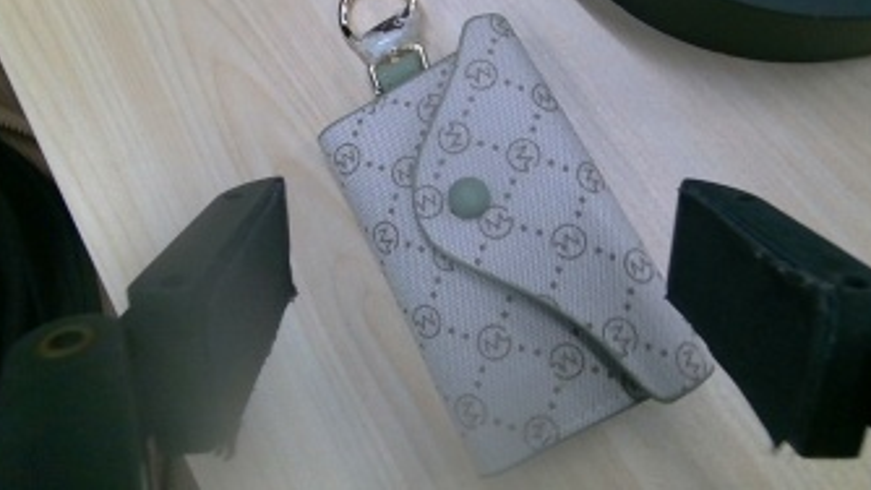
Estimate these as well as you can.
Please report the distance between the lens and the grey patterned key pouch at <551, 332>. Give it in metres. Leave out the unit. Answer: 0.139
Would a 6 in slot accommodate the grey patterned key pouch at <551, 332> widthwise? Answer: Yes.
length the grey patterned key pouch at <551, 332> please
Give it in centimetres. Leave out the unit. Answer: 10.0
